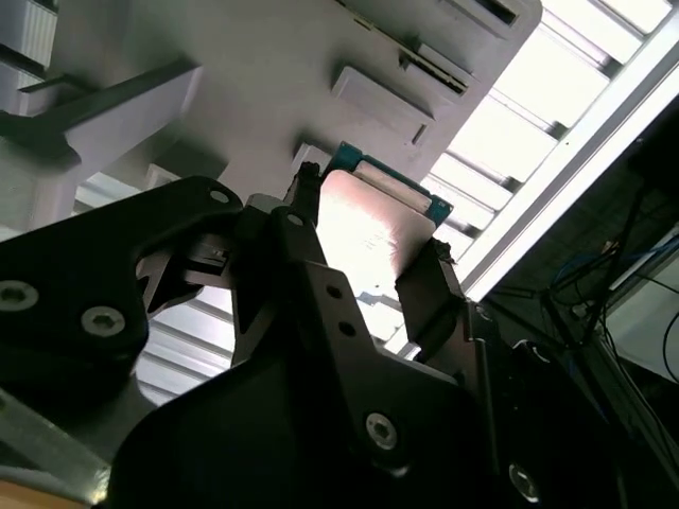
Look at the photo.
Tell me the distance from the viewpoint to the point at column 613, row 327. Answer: It's about 121.6 cm away.
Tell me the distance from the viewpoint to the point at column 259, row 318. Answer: It's about 9.6 cm away.
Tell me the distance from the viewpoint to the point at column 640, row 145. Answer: It's about 106.5 cm away.
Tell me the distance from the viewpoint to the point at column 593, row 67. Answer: It's about 22.6 cm away.
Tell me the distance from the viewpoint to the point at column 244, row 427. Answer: It's about 6.1 cm away.
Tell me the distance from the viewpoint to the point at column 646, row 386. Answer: It's about 144.1 cm away.
